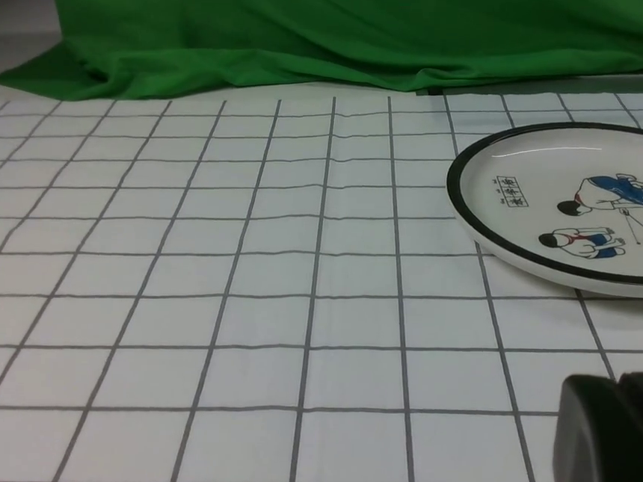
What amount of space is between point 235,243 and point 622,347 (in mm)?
217

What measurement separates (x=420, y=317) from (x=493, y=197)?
0.120 m

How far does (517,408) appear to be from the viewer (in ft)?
0.935

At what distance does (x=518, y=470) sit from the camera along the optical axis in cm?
25.9

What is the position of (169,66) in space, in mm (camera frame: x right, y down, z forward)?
(-130, -149, 590)

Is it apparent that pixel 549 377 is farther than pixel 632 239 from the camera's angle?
No

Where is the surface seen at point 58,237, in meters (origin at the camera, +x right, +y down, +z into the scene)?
(-0.156, -0.002, 0.412)

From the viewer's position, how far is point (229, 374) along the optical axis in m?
0.310

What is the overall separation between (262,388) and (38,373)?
105 millimetres

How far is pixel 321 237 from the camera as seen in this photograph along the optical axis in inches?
15.80

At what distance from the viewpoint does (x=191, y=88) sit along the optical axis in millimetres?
589

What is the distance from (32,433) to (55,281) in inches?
4.26

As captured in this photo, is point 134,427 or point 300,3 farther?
point 300,3

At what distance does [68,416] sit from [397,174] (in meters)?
0.262

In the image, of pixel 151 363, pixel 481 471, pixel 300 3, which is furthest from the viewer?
pixel 300 3

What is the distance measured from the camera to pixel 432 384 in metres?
0.299

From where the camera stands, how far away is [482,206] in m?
0.410

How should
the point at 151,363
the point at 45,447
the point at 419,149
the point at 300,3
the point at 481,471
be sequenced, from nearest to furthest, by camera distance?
the point at 481,471
the point at 45,447
the point at 151,363
the point at 419,149
the point at 300,3

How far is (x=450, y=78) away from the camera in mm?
581

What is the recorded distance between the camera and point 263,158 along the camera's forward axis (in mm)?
489

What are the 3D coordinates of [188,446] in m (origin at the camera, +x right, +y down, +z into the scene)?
(-0.054, 0.084, 0.277)

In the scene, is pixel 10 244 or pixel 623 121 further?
pixel 623 121

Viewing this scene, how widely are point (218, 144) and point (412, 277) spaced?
21.3cm
